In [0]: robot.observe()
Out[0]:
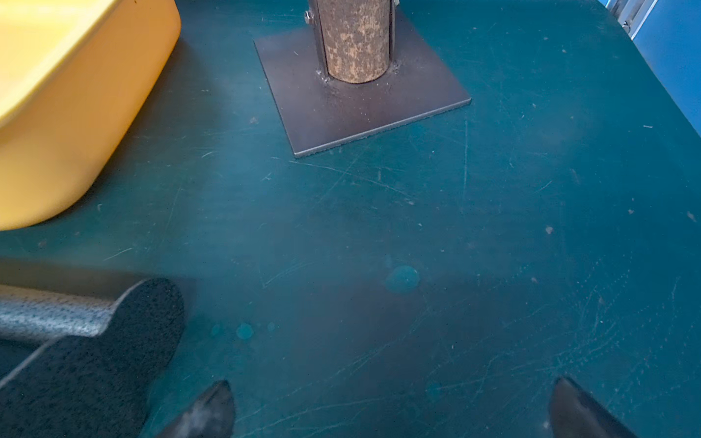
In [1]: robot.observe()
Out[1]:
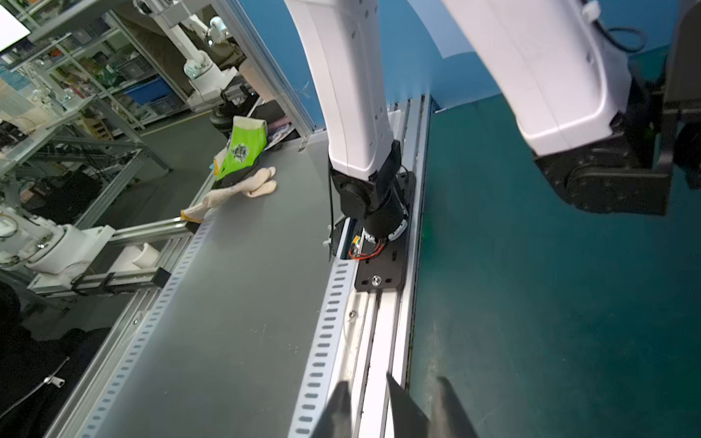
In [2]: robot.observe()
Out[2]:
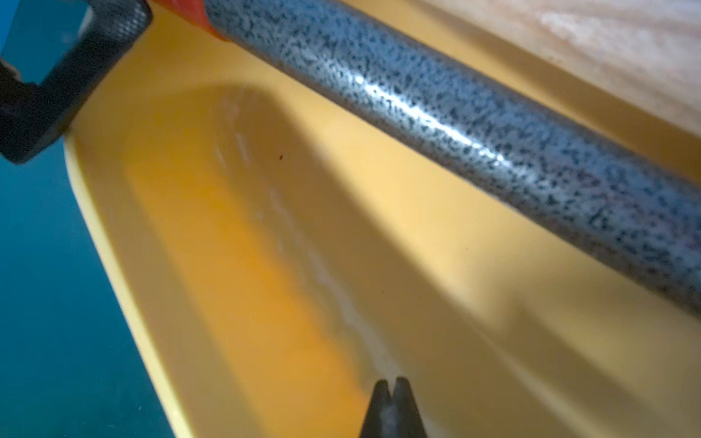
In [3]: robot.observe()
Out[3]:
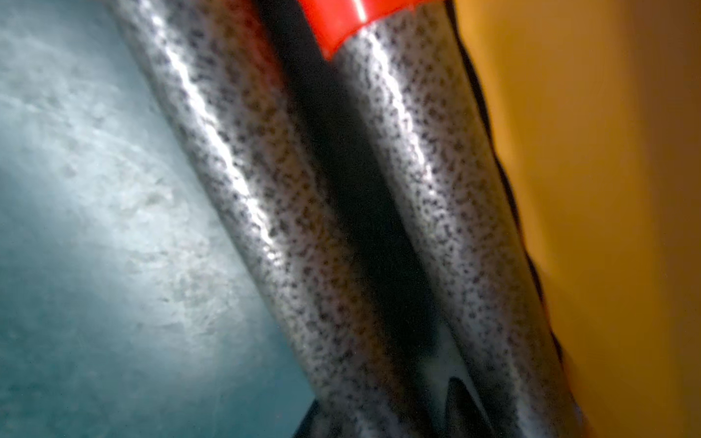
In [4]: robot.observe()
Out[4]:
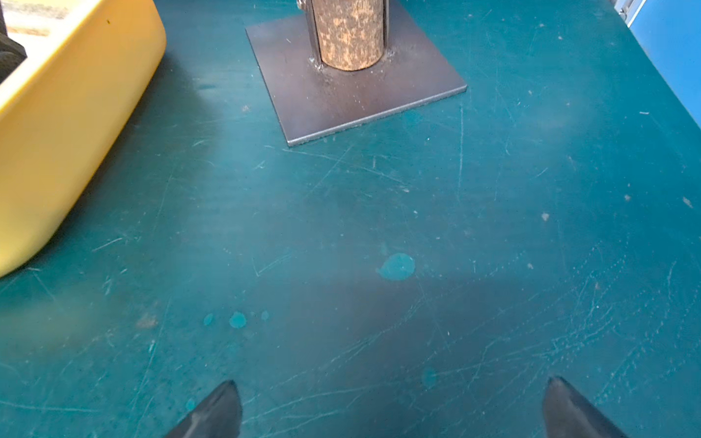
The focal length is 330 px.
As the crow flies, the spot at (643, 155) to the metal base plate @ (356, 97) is 217 millimeters.
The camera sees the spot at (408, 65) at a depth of 278 millimeters.
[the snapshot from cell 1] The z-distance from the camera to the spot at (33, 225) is 827 millimeters.
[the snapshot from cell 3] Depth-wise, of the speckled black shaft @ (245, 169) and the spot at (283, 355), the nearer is the speckled black shaft @ (245, 169).
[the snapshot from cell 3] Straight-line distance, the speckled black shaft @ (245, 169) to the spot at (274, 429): 82 millimeters.
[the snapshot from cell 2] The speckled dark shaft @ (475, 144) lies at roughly 71 millimeters from the camera.
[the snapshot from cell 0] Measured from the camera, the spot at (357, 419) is 153 millimeters away.
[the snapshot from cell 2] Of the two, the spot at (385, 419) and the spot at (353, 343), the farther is the spot at (353, 343).
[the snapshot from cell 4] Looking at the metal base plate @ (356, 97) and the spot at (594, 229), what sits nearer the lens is the spot at (594, 229).
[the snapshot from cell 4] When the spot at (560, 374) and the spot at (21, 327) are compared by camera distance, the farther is the spot at (21, 327).
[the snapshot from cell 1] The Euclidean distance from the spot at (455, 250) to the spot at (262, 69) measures 587 millimeters.
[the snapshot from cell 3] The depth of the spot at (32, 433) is 103 millimeters.
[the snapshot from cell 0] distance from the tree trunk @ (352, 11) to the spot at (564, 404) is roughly 231 millimeters
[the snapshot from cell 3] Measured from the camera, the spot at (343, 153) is 83 millimeters away.
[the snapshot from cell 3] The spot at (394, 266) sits 91 millimeters from the camera.
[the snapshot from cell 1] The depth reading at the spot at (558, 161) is 203 millimeters.
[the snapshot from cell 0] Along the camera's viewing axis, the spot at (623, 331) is 165 millimeters out.
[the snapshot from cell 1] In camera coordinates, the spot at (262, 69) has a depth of 766 millimeters.
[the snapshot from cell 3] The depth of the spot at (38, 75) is 78 millimeters.
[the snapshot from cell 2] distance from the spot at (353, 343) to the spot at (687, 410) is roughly 109 millimeters
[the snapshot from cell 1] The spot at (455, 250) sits 436 millimeters from the camera.
